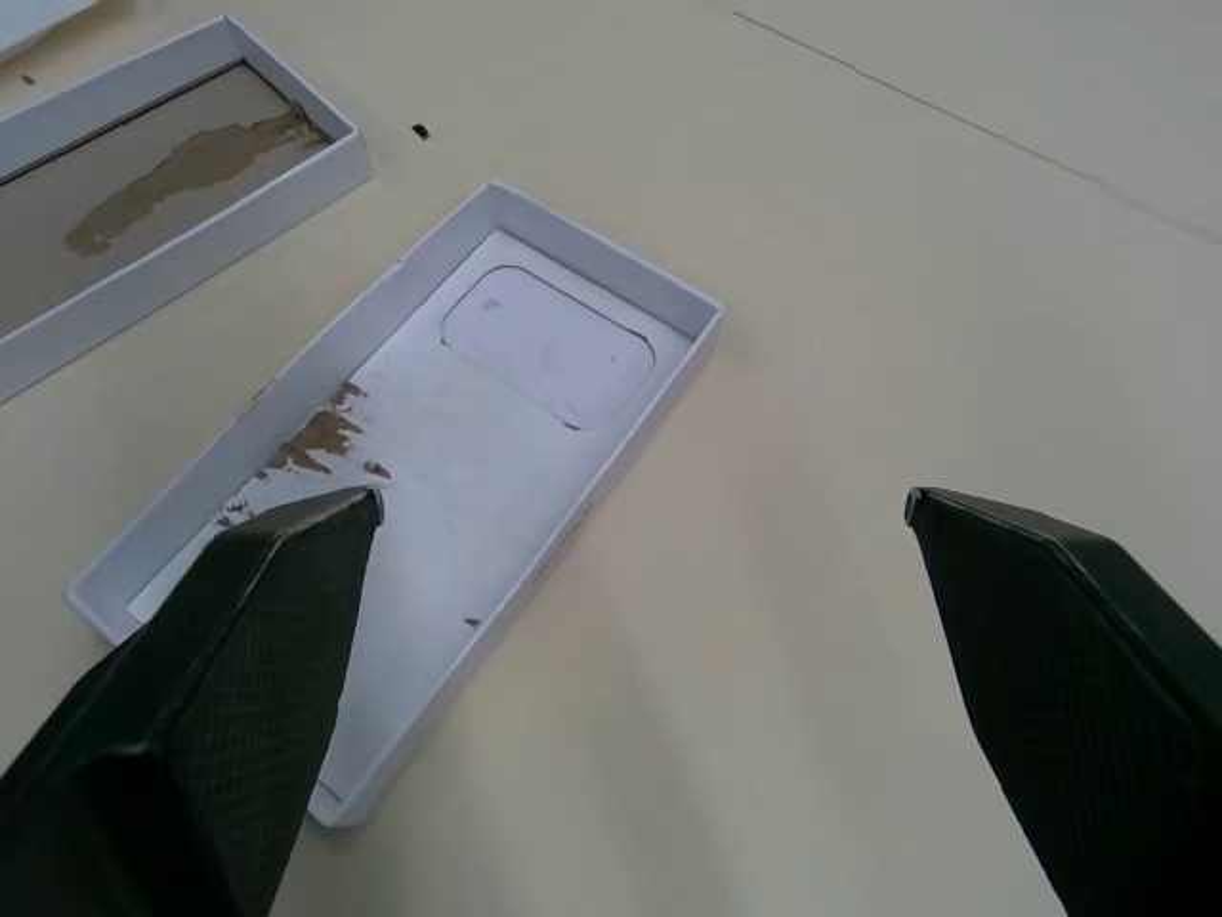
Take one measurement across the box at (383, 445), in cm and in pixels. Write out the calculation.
Physical size ≈ 10.4 cm
Edge pixels: (289, 364), (539, 580)
Apparent size = √((539 − 289)² + (580 − 364)²) = 330 px
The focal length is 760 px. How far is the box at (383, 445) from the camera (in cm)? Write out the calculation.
Depth = focal length × physical size / apparent size = 760 × 10.4 / 330 = 24.0 cm
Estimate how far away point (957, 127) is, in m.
0.326
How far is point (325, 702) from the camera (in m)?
0.082
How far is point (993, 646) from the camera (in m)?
0.081
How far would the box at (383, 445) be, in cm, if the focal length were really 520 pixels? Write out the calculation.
Depth = focal length × physical size / apparent size = 520 × 10.4 / 330 = 16.4 cm
